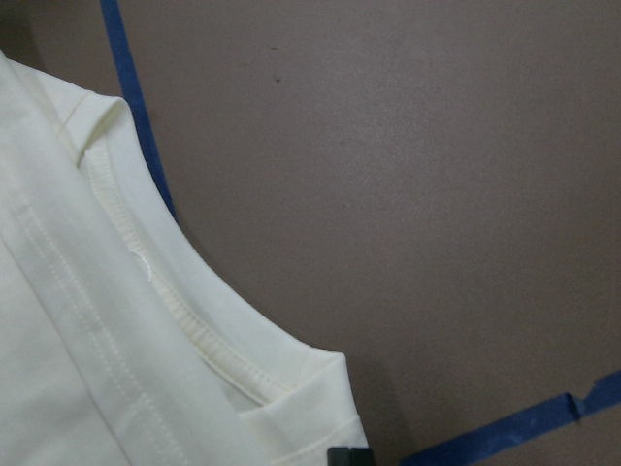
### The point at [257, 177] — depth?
214mm

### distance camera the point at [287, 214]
205mm

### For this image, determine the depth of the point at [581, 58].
220mm

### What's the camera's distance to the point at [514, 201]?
198mm

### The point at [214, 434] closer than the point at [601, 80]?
yes

